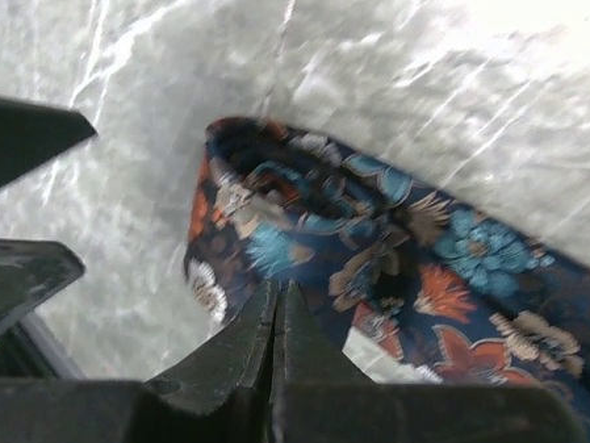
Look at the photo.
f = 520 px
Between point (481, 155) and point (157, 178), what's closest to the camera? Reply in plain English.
Pretty sure it's point (481, 155).
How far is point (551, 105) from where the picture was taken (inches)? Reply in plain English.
Approximately 5.9 inches.
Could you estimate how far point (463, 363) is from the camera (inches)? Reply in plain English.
About 6.8 inches.
